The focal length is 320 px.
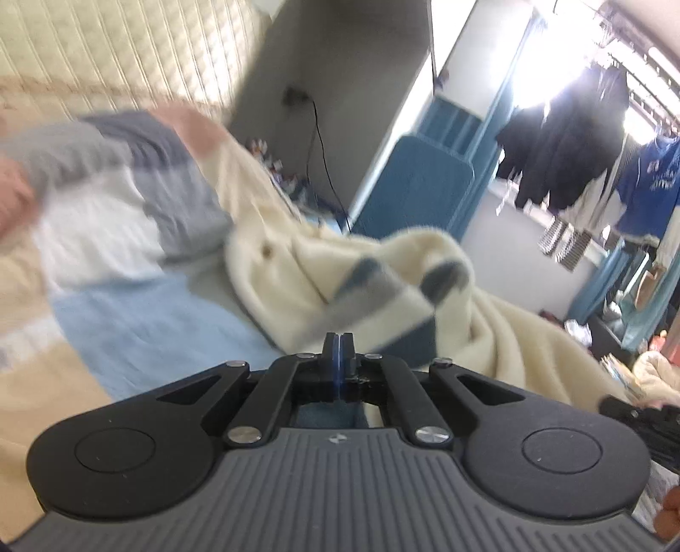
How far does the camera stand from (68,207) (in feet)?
0.838

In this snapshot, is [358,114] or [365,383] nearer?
[365,383]

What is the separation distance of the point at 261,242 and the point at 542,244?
1.946 meters

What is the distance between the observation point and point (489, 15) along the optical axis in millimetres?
1500

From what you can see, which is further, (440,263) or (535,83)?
(535,83)

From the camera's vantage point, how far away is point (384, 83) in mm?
1169

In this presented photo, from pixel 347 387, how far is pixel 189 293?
0.945ft

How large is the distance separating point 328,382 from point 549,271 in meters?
2.455

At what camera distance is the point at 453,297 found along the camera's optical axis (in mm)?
328

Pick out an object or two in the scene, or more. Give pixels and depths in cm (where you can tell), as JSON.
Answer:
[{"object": "black cable", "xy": [324, 161]}, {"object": "padded cream headboard", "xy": [106, 47]}, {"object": "blue chair", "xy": [417, 187], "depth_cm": 127.4}, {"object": "cream fleece garment", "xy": [289, 272], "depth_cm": 40.8}]

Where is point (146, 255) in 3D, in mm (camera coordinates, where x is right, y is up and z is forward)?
(-229, 15, 328)

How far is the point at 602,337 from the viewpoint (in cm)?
150.3

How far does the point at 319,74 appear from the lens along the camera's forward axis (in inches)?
47.62

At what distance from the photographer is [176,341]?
0.262 metres

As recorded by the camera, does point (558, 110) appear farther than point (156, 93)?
Yes

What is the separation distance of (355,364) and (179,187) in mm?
443

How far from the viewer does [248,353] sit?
0.974ft

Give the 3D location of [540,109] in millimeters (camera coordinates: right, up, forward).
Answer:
(970, 770, 1185)
